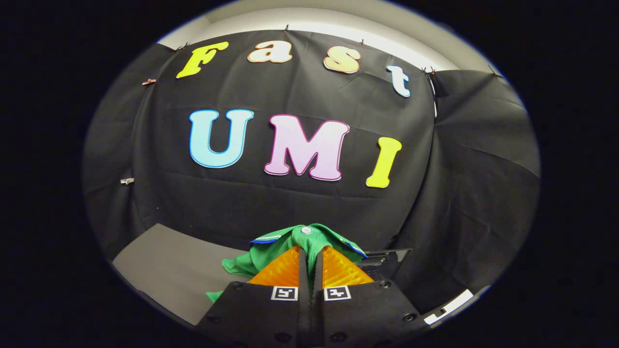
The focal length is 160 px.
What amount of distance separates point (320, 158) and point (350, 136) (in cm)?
18.2

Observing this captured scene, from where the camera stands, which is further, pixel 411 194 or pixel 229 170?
pixel 411 194

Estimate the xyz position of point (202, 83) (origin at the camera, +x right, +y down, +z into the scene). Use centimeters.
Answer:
(-52.7, -53.7, 46.7)

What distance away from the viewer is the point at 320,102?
0.609 m

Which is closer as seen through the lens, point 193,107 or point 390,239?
point 193,107

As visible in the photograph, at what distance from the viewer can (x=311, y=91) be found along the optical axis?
0.587 m

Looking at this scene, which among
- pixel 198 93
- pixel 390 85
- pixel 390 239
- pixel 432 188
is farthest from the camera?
pixel 390 239

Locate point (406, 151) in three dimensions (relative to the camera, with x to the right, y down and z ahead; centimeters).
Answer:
(50.8, -18.3, 73.2)

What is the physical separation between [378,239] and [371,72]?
110.4 centimetres

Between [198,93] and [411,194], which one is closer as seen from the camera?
[198,93]

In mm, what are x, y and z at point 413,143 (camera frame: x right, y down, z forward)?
(556, -237, 726)

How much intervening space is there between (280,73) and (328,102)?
0.893 ft

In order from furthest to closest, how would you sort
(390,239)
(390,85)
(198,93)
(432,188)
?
(390,239) → (432,188) → (390,85) → (198,93)

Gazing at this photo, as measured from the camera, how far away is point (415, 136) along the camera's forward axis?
71.7cm

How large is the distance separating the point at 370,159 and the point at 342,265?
69.3 centimetres

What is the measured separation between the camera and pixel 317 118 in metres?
0.630

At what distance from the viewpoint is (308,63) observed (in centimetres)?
53.4

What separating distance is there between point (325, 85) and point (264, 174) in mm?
534

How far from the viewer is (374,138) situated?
0.690m

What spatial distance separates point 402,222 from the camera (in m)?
0.858

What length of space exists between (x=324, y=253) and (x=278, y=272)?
44mm

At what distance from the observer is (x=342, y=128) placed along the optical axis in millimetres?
657

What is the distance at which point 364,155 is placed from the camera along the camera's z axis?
704 millimetres
